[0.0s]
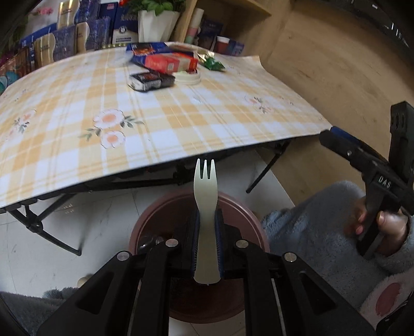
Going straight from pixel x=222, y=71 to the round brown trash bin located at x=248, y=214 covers 38.4 cm.
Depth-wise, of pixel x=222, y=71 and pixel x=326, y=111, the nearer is pixel x=222, y=71.
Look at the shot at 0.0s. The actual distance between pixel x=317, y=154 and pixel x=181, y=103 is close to 73.9 cm.
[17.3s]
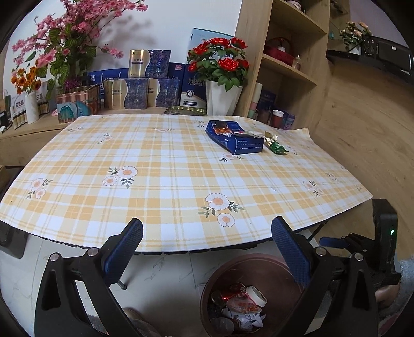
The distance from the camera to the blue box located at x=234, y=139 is 39.3 cm.
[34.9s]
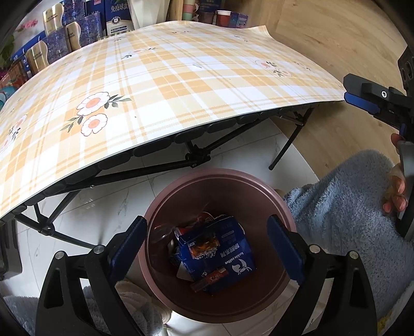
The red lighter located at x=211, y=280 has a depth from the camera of 27.9 cm.
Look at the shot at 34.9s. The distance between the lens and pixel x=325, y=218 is 22.9 cm.
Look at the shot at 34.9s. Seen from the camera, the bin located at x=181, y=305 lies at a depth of 16.8 cm.
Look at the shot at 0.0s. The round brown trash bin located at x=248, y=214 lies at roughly 31.2 cm from the camera.
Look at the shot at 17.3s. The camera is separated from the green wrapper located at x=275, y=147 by 47.5 cm.
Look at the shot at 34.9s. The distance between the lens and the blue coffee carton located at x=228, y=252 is 30.7 cm.
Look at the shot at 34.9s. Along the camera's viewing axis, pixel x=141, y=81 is 14.3 cm out.
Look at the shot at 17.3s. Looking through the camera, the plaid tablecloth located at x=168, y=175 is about 28.7 cm away.
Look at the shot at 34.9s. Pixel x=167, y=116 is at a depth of 11.7 cm.
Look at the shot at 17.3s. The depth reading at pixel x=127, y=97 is 68.2 cm.
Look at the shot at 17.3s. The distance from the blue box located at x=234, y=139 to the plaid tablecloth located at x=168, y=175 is 19.8 cm.
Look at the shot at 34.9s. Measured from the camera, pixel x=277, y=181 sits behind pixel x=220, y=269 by 39.9 cm.
